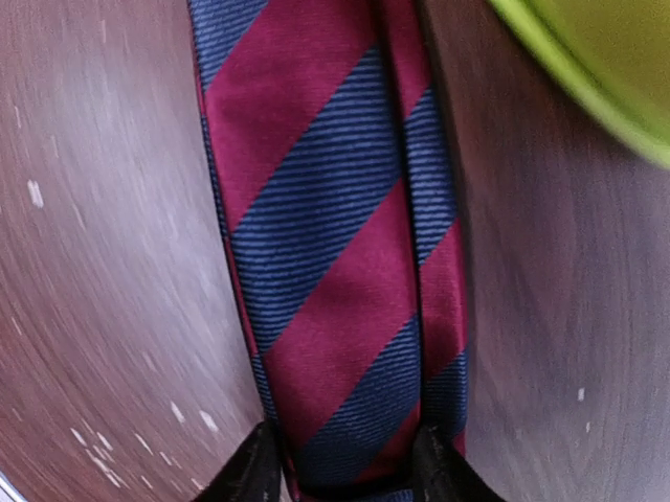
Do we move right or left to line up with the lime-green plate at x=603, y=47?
right
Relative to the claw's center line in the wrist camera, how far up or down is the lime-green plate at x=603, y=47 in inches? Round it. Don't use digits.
four inches up
